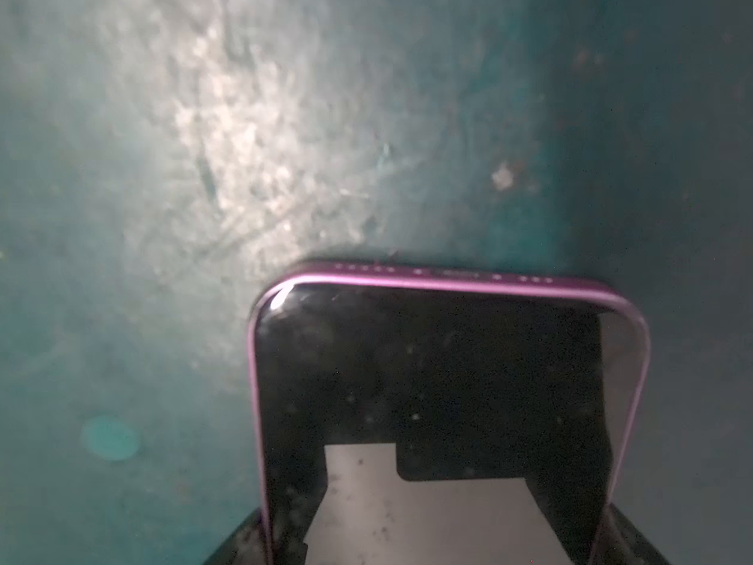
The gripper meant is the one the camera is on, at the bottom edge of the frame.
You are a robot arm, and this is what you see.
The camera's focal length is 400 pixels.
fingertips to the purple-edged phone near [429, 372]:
1.7 inches.
